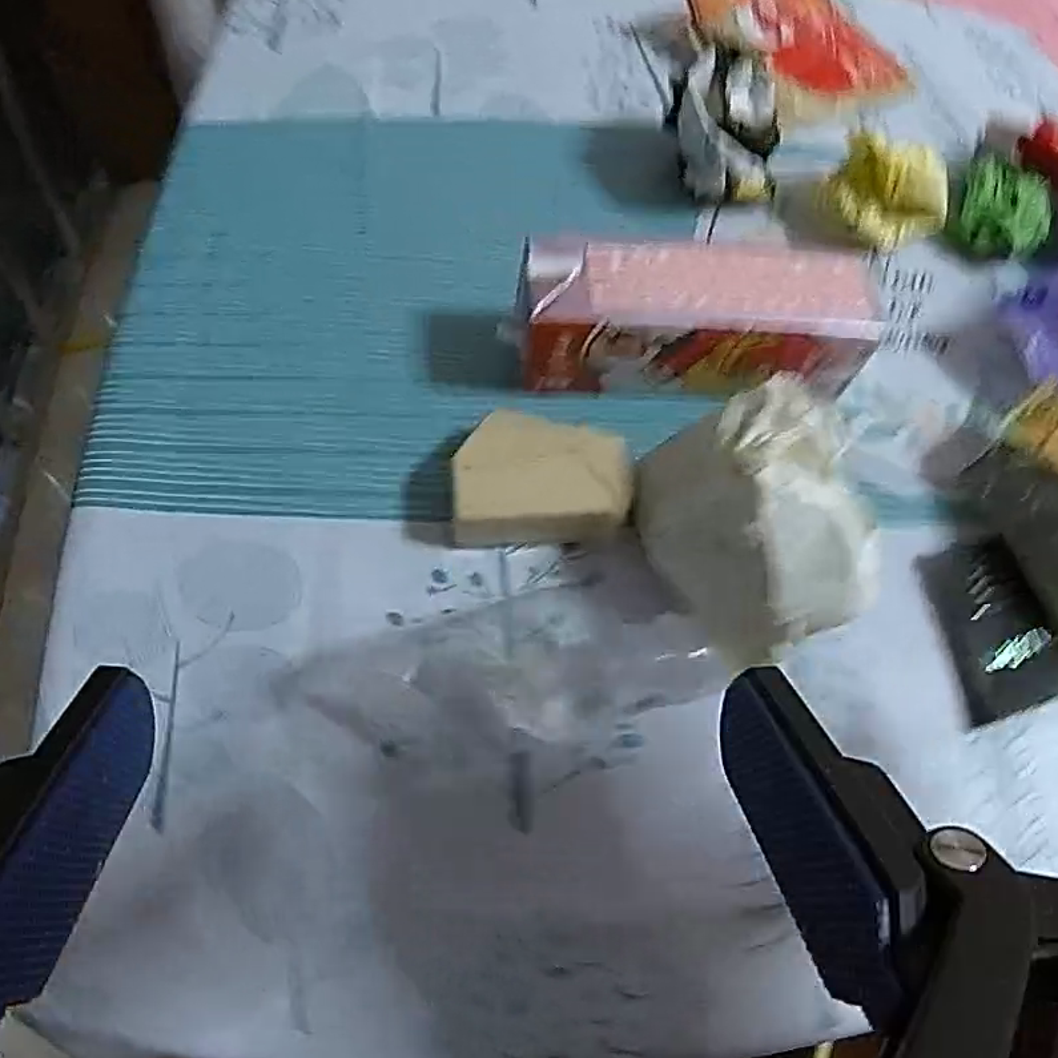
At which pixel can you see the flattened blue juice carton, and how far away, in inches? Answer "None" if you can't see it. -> None
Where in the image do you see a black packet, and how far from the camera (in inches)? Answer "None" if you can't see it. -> (1010,632), 10.0 inches
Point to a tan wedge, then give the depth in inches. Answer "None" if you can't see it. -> (539,478), 10.6 inches
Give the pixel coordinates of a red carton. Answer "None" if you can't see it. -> (698,316)
